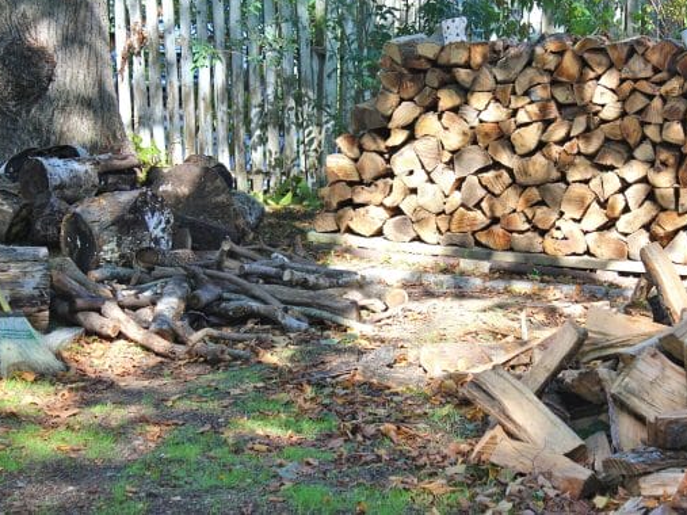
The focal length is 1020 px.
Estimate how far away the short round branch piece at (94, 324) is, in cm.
629.7
